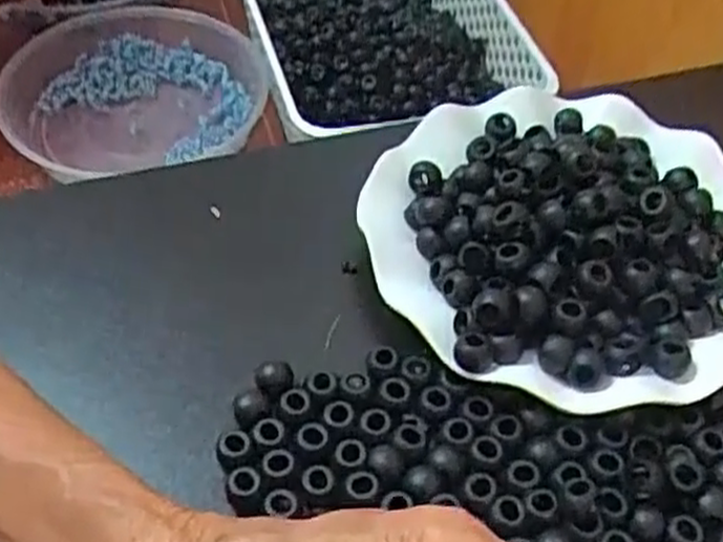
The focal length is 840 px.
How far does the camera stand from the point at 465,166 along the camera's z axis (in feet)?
1.246

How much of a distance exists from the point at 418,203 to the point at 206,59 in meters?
0.519

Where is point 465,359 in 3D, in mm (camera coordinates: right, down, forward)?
(40, 34, 322)

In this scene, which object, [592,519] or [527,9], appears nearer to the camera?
[592,519]

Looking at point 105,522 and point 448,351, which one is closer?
point 105,522

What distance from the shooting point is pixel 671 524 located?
296 mm

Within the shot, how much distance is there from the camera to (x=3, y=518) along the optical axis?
0.263m

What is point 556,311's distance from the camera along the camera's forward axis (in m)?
0.326

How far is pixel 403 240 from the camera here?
37.1 cm

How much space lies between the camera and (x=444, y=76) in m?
0.657

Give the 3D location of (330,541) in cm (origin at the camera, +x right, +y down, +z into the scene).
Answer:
(-0.8, 7.2, 22.0)

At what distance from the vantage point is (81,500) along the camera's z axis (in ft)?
0.812

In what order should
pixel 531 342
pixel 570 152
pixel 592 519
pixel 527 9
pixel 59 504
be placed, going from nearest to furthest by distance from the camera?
pixel 59 504 < pixel 592 519 < pixel 531 342 < pixel 570 152 < pixel 527 9

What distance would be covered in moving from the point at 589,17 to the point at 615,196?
0.414 metres

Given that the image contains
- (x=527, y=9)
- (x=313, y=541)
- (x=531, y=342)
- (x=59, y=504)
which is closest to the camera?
(x=313, y=541)

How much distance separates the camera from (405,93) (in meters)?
0.638

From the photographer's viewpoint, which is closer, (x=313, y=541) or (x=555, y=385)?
(x=313, y=541)

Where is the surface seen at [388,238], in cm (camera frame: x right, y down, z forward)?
(1.2, -1.4, 37.1)

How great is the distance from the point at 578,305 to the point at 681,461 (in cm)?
7.0

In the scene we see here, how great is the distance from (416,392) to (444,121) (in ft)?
0.433

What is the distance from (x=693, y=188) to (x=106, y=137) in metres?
0.559

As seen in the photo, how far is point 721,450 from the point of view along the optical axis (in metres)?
0.316
